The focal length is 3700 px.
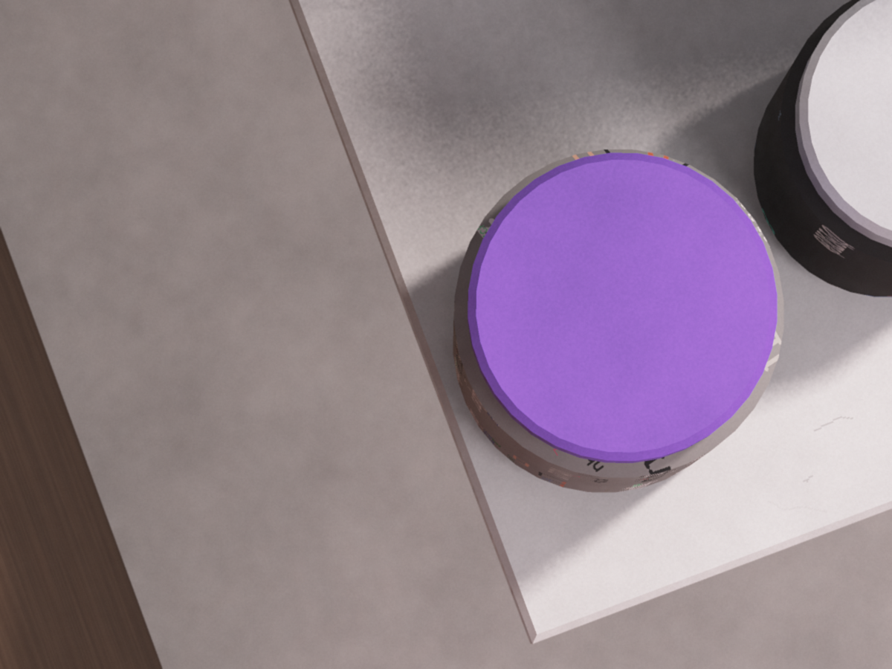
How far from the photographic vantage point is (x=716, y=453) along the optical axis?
1.01 meters

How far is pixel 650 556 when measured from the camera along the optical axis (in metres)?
1.01

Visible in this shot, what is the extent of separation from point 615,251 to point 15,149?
982 mm

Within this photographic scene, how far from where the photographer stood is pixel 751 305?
2.952 feet

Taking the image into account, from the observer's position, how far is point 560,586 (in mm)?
1011

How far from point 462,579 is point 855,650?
197 millimetres

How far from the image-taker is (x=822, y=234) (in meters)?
0.94

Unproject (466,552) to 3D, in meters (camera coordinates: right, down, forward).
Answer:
(0.010, 0.108, 1.830)

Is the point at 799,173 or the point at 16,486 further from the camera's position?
the point at 16,486

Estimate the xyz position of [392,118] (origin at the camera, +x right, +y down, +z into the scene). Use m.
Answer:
(-0.015, -0.060, 1.022)

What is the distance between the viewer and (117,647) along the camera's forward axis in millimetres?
1618

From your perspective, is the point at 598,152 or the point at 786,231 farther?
the point at 786,231

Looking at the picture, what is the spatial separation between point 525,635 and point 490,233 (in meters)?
0.94

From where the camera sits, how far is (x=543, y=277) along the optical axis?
0.90 meters

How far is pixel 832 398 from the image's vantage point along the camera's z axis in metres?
1.01

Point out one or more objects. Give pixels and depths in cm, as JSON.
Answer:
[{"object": "jar", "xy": [615, 320], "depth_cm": 90.0}]

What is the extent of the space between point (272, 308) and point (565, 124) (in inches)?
32.59
